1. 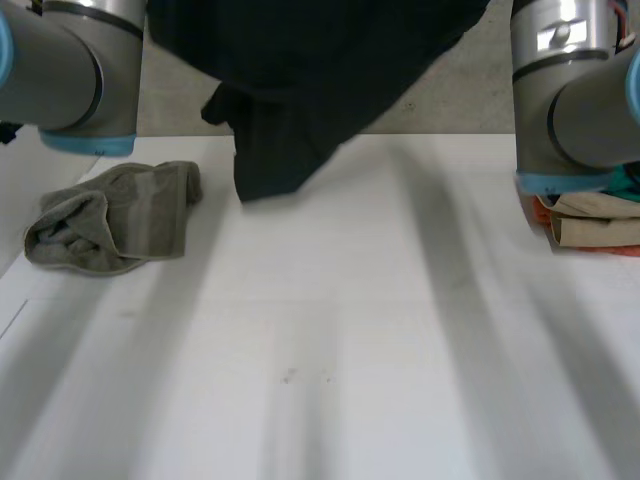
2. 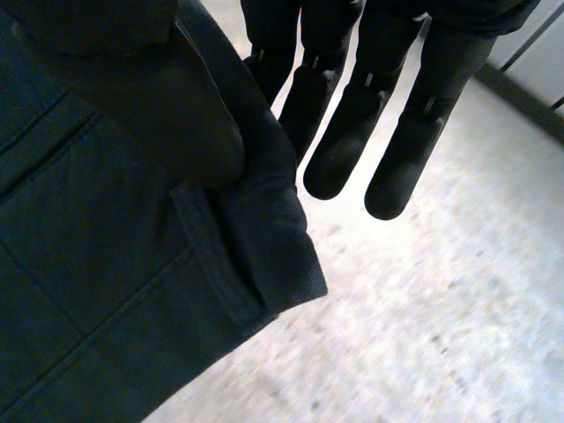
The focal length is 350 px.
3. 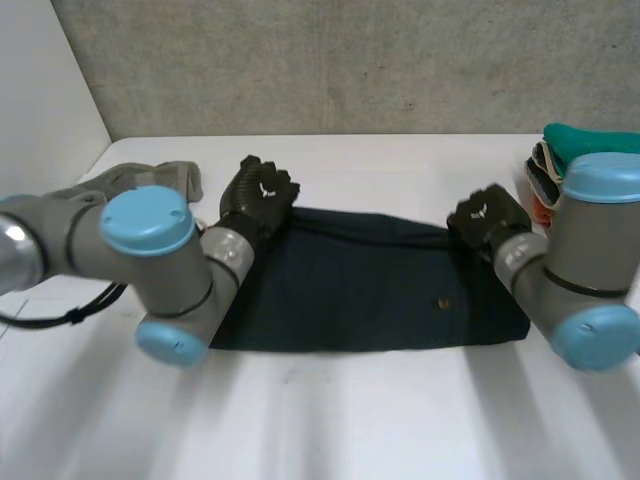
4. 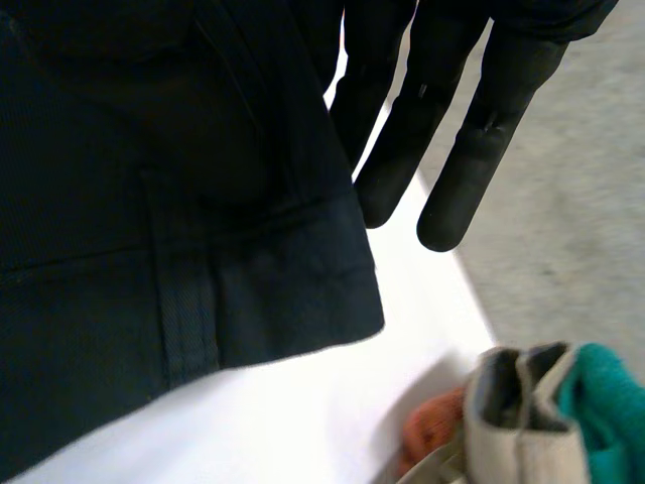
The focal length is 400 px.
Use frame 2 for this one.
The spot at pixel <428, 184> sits 84.5cm from the camera.
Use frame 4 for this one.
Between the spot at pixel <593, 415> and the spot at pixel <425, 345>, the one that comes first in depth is the spot at pixel <593, 415>.
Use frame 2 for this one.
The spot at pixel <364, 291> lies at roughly 63.6cm from the camera.
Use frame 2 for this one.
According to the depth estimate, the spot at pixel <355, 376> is 54.9cm from the camera.
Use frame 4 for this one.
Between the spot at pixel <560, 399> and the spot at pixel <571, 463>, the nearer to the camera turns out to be the spot at pixel <571, 463>.
